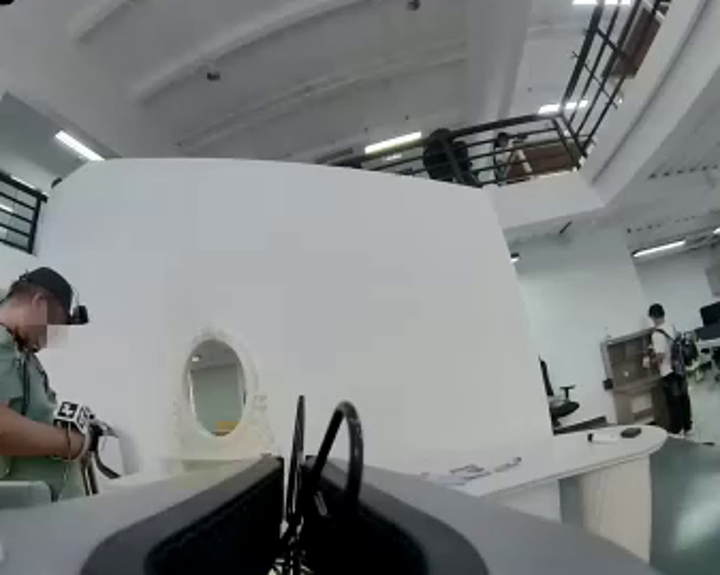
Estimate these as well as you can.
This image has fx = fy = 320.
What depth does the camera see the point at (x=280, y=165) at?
203.3 centimeters
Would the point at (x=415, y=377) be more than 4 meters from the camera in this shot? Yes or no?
No
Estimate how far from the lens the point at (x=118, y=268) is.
209.4 centimeters
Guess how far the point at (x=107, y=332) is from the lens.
196.2 centimeters
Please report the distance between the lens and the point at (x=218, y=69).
443.2 centimeters
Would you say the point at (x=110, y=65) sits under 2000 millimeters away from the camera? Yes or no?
No
